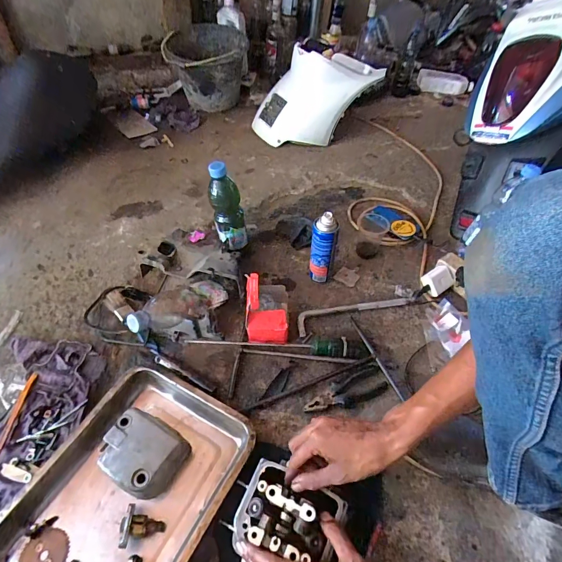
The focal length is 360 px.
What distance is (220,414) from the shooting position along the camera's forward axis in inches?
23.43

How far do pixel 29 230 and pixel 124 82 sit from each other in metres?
0.711

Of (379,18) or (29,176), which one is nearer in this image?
(29,176)

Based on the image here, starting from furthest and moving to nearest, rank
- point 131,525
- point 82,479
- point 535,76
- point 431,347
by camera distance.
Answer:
point 535,76 > point 431,347 > point 82,479 > point 131,525

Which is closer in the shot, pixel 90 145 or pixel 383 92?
pixel 90 145

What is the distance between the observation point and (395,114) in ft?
4.336

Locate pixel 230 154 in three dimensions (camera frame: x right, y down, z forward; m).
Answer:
(-0.160, -0.403, 1.146)

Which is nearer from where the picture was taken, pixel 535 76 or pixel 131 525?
pixel 131 525

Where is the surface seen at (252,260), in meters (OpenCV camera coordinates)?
(-0.069, -0.050, 0.872)

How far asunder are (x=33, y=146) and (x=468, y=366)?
1.236 m

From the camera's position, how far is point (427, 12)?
172.0 cm

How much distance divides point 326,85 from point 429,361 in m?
0.838

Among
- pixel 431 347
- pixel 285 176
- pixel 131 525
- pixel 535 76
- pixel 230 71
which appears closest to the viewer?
pixel 131 525

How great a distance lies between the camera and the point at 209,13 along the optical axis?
129.3 centimetres

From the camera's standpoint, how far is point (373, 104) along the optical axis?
133.7 cm

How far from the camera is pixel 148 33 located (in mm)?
1346

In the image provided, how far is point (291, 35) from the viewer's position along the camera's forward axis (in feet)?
4.777

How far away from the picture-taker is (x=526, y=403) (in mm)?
292

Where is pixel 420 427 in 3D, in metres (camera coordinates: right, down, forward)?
(0.169, 0.178, 0.436)

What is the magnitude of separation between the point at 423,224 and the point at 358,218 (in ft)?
0.600

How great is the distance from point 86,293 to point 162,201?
344mm

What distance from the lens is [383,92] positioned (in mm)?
1391

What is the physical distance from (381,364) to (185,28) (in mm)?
1356
